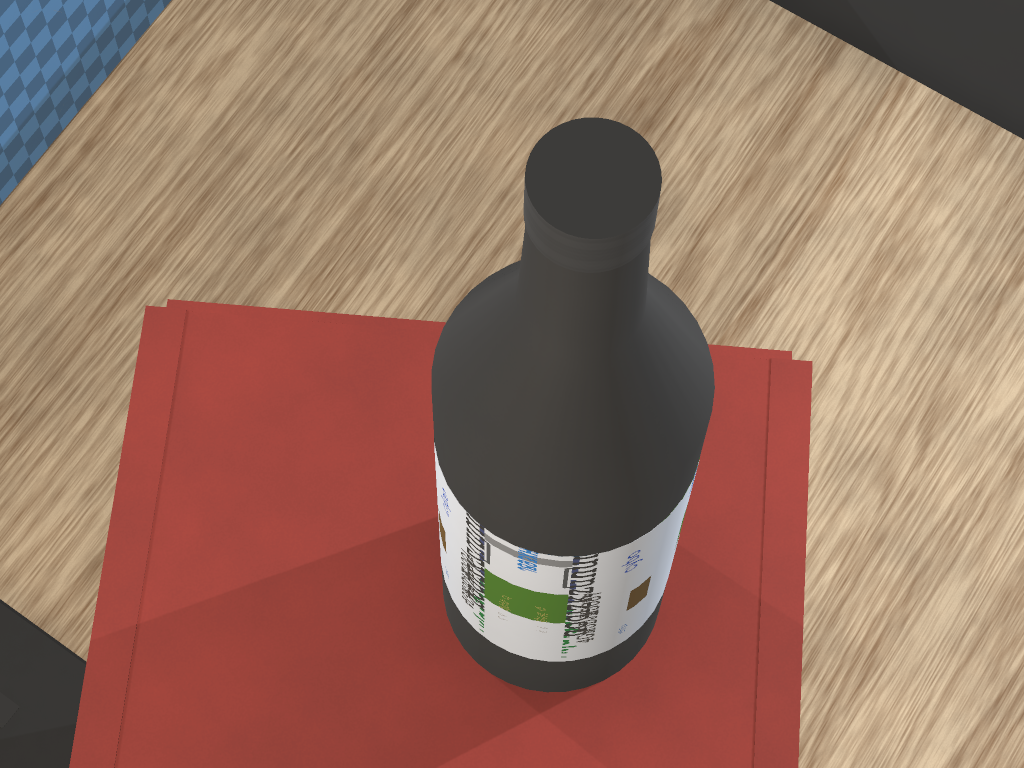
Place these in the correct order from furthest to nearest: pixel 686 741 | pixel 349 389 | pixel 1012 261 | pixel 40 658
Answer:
pixel 1012 261, pixel 40 658, pixel 349 389, pixel 686 741

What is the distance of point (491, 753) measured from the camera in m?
0.727

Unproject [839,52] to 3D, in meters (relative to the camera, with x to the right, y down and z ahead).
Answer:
(0.224, -0.227, 1.477)

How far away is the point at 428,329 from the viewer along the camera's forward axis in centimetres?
78.7

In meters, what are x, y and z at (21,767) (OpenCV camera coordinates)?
(-0.288, 0.225, 1.270)

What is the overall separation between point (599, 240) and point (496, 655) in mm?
274

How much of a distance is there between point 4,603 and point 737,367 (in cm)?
67.0

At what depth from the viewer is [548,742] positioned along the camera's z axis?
0.729 meters

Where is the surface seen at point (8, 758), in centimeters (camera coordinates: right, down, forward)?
(-29.6, 22.1, 127.2)

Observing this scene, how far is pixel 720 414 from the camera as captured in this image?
2.543 ft

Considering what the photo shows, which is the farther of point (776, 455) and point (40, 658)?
point (40, 658)

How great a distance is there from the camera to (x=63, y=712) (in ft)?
4.209

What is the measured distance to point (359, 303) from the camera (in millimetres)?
1400

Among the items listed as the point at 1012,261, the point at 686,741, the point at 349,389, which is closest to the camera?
the point at 686,741

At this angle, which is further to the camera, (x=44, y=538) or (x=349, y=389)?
(x=44, y=538)

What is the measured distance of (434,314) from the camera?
139.8 centimetres

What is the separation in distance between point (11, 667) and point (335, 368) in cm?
59.1

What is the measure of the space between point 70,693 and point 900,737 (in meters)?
0.497

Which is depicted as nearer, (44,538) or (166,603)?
(166,603)

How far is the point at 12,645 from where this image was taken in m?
1.298

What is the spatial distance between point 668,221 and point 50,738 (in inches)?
20.23

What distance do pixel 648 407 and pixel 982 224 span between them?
36.67 inches

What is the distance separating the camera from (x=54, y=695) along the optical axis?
1.287 m
